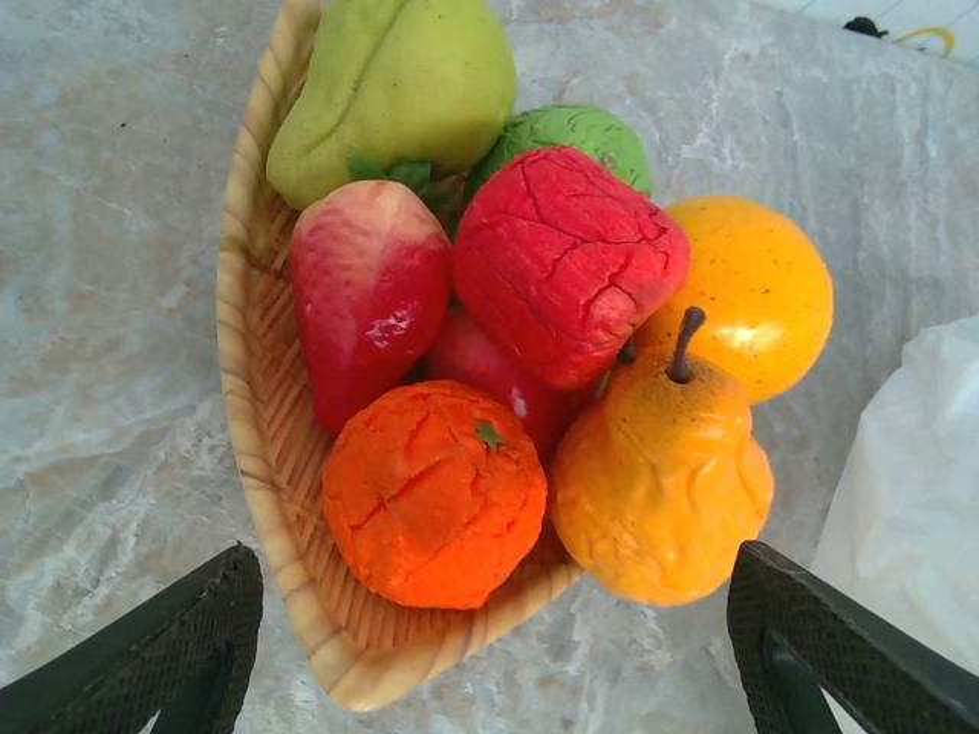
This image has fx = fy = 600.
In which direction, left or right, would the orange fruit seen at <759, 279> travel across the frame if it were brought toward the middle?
Left.
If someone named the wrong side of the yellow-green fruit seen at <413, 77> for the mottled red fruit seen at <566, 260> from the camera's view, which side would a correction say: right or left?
Right.
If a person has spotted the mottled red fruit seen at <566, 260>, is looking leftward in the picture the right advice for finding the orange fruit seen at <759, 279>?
No.
